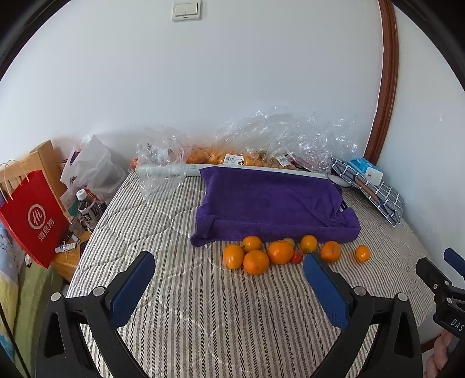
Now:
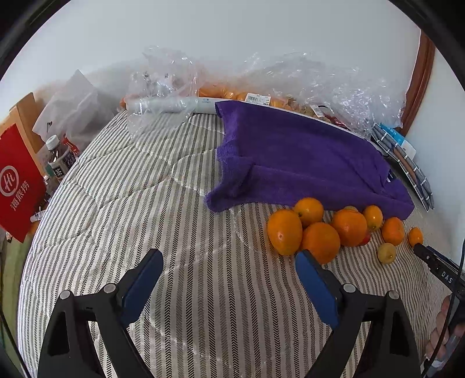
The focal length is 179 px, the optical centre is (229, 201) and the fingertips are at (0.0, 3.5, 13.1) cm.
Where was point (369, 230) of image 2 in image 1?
[301, 252]
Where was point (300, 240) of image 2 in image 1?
[241, 260]
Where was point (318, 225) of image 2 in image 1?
[253, 252]
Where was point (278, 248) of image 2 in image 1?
[229, 265]
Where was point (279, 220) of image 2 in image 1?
[229, 250]
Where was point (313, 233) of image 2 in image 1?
[249, 256]
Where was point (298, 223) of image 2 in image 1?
[240, 251]
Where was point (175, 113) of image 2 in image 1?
[171, 178]
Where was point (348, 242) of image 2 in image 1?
[276, 261]
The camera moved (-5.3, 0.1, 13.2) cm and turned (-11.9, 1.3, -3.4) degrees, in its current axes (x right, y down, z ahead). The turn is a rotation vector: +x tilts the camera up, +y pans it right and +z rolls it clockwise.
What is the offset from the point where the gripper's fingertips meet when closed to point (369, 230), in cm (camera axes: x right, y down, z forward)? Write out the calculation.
Match in image 1: (301, 252)
Lens distortion: too large to triangulate
Depth by eye ≈ 17.7 cm
Right of the camera ≈ 18.0 cm
Down from the camera ≈ 3.7 cm
Offset = (right, down, depth) - fingertips = (18.0, 3.7, 17.7) - (0.0, 3.5, 13.1) = (18.0, 0.2, 4.6) cm
Would the fingertips close on that exact spot? no
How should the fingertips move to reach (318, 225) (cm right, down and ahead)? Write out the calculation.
Match in image 1: (253, 252)
Lens distortion: too large to triangulate
Depth by eye ≈ 14.6 cm
Right of the camera ≈ 7.9 cm
Down from the camera ≈ 2.2 cm
Offset = (right, down, depth) - fingertips = (7.9, 2.2, 14.6) - (0.0, 3.5, 13.1) = (7.9, -1.3, 1.5) cm
Would the fingertips close on that exact spot? no
